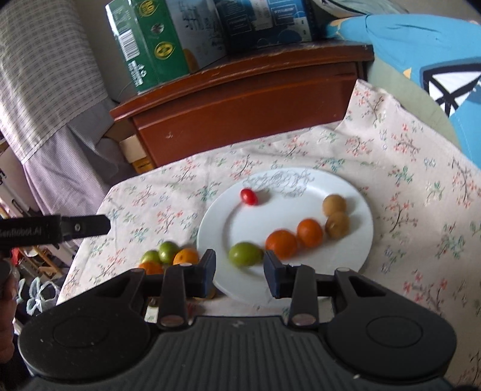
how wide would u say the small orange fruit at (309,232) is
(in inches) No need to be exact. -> 1
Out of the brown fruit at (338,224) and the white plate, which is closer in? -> brown fruit
